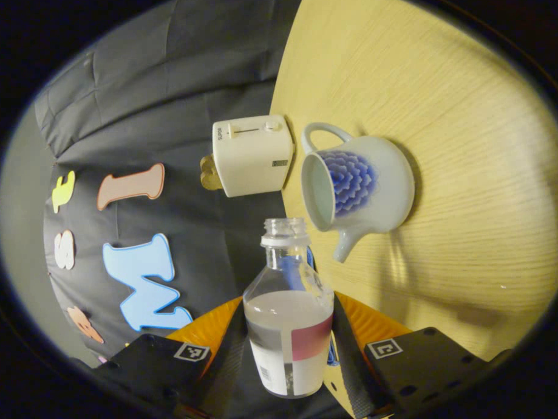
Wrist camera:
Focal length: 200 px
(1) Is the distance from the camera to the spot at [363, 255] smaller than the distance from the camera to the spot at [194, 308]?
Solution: yes
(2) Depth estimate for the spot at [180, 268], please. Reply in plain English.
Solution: Roughly 19.1 in from the viewpoint.
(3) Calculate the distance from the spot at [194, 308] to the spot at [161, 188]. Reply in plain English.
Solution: About 17.1 in, straight-line.
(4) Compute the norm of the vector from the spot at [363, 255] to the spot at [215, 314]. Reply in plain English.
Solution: Approximately 6.7 in.
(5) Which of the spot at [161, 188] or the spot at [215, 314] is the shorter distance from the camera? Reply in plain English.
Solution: The spot at [215, 314], by the look of it.
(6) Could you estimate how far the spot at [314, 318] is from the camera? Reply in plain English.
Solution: It's roughly 3.5 in from the lens.
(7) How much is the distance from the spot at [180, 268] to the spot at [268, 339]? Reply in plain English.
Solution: Around 19.5 in.
